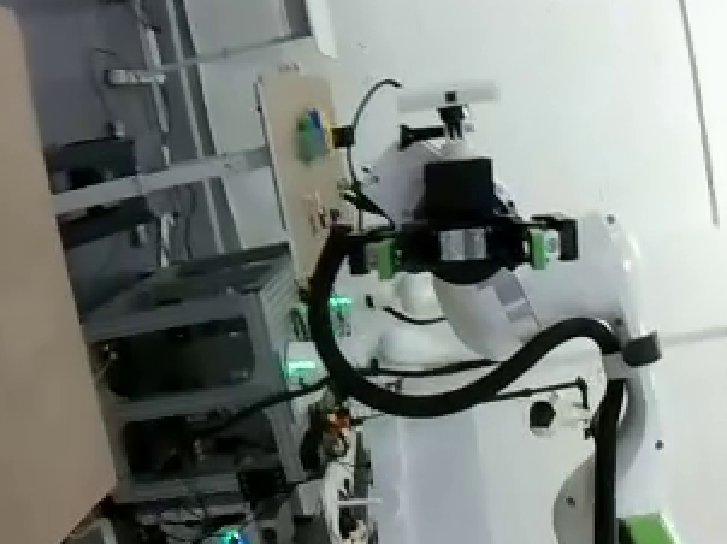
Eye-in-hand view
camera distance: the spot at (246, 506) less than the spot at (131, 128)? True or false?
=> True
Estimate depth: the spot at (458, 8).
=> It's 4.11 meters away.
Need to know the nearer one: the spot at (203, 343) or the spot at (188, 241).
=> The spot at (203, 343) sits closer.
